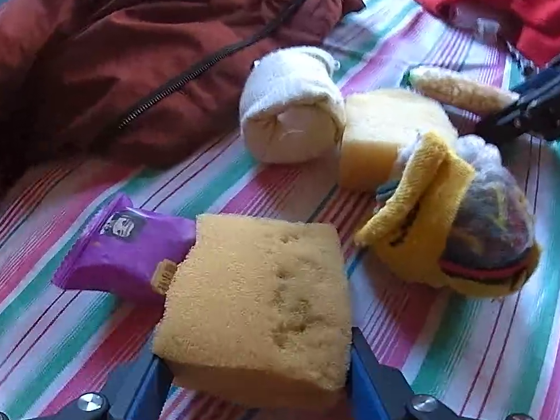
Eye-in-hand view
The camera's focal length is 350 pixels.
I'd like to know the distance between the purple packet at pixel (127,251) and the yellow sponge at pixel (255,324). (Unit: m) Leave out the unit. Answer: 0.066
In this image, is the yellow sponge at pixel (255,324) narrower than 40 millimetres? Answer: No.
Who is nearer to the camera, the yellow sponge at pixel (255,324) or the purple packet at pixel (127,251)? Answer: yellow sponge
